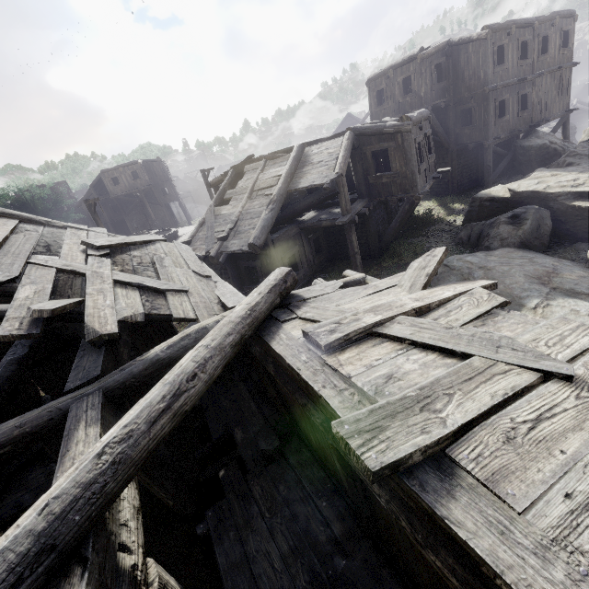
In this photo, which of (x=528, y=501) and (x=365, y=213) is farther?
(x=365, y=213)

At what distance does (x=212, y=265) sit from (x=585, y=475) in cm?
1351

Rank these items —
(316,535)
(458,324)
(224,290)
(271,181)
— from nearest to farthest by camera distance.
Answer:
1. (458,324)
2. (316,535)
3. (224,290)
4. (271,181)

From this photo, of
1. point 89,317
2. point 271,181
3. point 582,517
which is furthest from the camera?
point 271,181

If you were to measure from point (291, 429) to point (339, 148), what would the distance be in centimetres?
1093

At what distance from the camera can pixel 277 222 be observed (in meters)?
13.7

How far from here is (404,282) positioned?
4988mm

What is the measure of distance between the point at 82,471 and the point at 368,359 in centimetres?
268

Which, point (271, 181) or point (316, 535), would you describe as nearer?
point (316, 535)

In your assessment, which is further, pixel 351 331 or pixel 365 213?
pixel 365 213

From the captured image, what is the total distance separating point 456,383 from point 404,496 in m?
1.01

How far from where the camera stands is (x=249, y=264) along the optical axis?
41.2 ft

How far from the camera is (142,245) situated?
290 inches

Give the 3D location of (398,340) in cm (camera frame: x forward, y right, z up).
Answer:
(338, 119, -52)

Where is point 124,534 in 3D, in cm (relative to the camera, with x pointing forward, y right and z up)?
(260, -150, -212)

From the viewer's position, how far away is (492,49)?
53.8 ft

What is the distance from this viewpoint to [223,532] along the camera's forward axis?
15.8ft

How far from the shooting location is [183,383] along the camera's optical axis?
9.90 feet

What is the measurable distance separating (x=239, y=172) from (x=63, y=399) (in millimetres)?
15127

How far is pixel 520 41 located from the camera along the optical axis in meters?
17.2

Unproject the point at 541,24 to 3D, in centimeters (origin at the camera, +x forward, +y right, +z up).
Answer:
(1775, 1489, 1628)

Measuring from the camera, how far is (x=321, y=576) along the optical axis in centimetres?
391

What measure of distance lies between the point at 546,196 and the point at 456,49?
1263 cm
